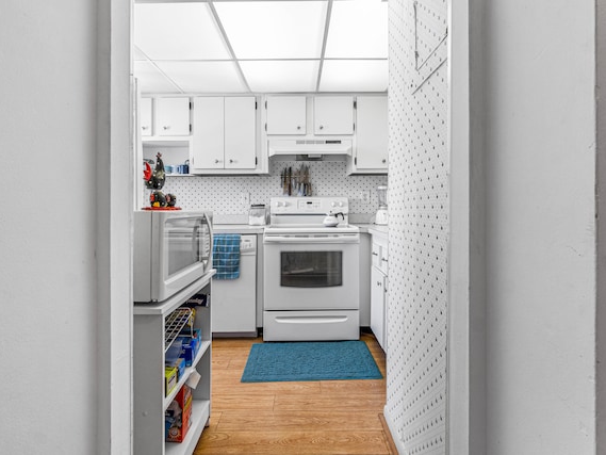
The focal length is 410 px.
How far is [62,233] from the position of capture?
0.74 metres

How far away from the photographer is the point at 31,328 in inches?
26.1

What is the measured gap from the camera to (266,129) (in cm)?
374

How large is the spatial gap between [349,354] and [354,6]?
224cm

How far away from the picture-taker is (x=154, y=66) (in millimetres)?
3138

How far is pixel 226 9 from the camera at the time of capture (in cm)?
226

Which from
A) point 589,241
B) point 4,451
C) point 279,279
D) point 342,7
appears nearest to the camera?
point 589,241

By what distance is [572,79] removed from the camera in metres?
0.53

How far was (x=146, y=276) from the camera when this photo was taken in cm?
127

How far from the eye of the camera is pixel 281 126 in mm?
3730

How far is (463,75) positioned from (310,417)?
1.77 meters

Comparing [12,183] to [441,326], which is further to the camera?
[441,326]

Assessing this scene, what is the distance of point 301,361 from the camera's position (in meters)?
2.79

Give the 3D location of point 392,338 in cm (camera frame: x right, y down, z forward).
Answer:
(41, 51, 186)

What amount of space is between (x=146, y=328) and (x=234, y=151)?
8.77ft

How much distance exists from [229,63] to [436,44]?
2168 mm

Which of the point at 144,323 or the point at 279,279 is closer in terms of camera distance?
the point at 144,323

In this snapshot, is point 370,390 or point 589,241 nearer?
point 589,241

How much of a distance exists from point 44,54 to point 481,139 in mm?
811

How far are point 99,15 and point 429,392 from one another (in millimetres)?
1334

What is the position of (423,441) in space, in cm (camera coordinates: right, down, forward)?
(40, 72, 135)

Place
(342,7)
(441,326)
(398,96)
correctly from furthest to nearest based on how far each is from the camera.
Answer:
(342,7) > (398,96) > (441,326)

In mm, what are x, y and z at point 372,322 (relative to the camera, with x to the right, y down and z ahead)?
(555, 759, 3234)
